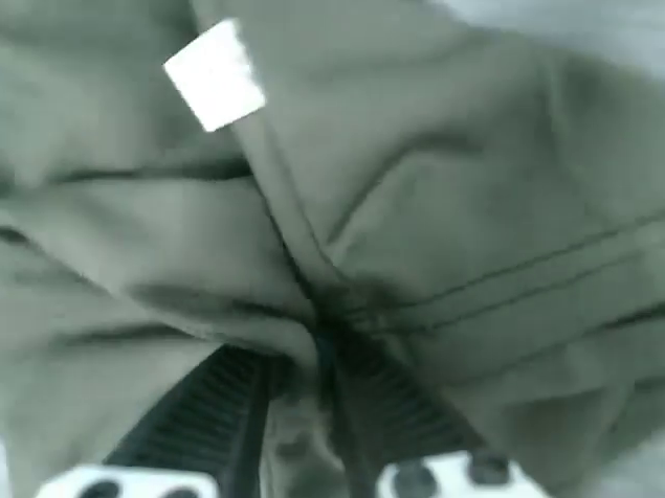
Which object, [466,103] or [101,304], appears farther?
[101,304]

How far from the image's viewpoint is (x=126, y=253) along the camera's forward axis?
0.137 m

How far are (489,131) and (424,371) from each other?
71mm

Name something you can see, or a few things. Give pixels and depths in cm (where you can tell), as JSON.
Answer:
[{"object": "dark olive shirt", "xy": [448, 207], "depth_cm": 13.3}, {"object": "white tag", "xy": [215, 76]}]

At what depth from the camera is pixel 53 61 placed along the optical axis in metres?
0.138

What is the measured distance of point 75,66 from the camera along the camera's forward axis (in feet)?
0.449

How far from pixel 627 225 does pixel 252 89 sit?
11.1 centimetres

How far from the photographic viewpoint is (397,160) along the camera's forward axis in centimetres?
13.2

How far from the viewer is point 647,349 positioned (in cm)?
13.7

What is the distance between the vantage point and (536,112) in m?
0.132

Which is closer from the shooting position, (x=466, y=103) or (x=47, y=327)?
(x=466, y=103)

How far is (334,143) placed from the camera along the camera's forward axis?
0.129m

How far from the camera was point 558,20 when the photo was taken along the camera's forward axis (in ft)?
0.368

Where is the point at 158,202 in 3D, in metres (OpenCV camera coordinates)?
(-0.051, -0.014, 0.138)

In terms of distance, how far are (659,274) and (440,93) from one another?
0.263ft

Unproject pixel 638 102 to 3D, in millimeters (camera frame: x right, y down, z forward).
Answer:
(83, -40, 129)

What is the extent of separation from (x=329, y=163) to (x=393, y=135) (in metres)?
0.019
